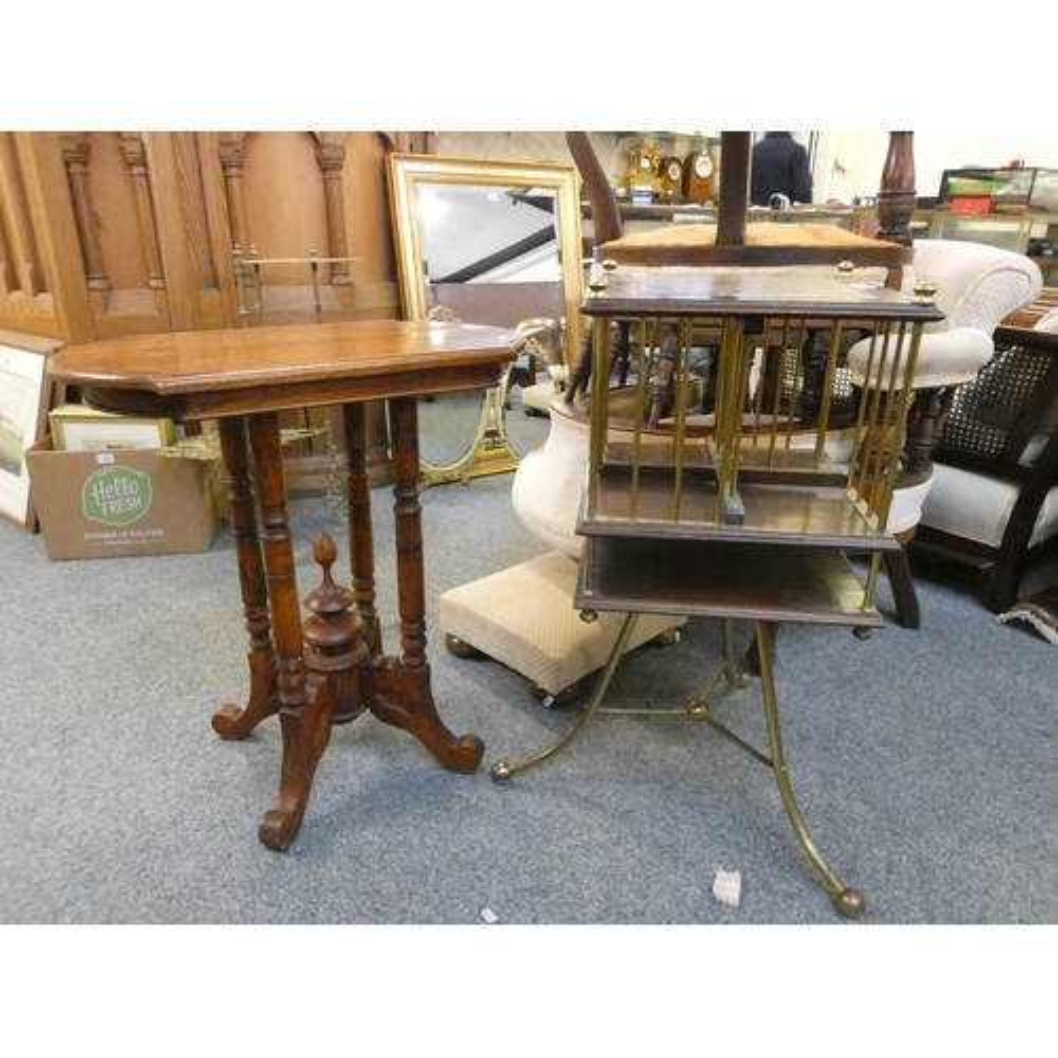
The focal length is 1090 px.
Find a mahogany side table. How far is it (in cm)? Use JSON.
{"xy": [261, 527], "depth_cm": 152.3}
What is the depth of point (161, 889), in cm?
149.2
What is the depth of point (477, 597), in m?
2.011
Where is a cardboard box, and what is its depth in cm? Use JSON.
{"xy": [123, 502], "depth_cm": 249.1}
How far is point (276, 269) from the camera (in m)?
2.776
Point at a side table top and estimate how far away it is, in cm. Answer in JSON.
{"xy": [282, 367], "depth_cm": 132.2}
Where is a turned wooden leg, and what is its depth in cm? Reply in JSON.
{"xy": [288, 646], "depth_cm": 155.0}
